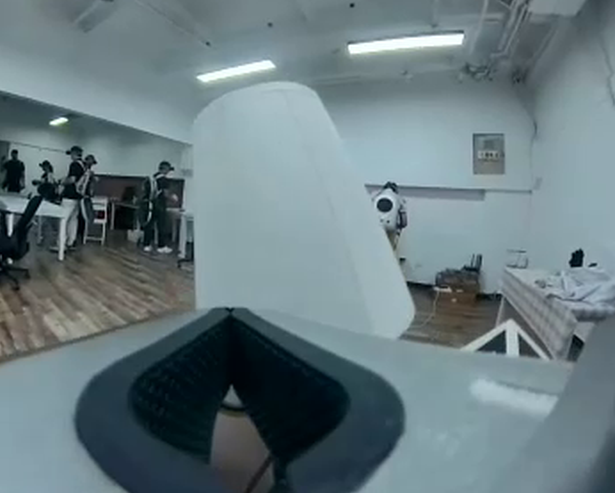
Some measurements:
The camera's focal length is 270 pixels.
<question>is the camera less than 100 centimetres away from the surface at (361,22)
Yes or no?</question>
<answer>no</answer>
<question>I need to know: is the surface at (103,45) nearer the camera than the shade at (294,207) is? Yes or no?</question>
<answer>no</answer>
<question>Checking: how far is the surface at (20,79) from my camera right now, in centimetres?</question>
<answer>Roughly 146.2 centimetres from the viewpoint.</answer>
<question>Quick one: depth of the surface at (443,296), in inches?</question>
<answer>Roughly 139.2 inches.</answer>
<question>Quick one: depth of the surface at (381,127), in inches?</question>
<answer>Around 139.4 inches.</answer>
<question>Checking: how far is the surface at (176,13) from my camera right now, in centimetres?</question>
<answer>Somewhere near 207.1 centimetres.</answer>
